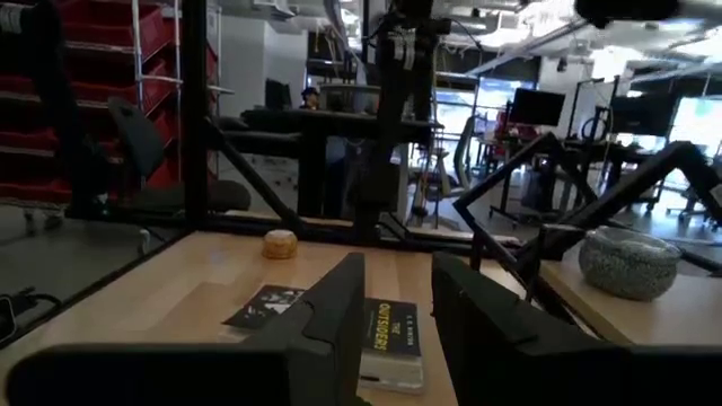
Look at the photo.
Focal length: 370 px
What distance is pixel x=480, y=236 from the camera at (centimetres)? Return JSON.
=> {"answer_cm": 56.9}
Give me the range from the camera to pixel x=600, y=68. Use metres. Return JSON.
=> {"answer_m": 4.340}
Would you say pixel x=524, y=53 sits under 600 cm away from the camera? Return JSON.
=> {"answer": true}
